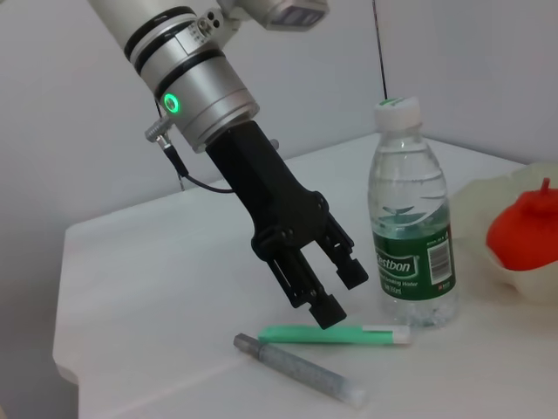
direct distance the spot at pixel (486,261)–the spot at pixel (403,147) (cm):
12.3
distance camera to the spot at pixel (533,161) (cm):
68.7
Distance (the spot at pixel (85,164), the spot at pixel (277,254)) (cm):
58.1
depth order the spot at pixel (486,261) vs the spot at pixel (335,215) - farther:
spot at pixel (335,215)
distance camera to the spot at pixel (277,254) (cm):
35.4
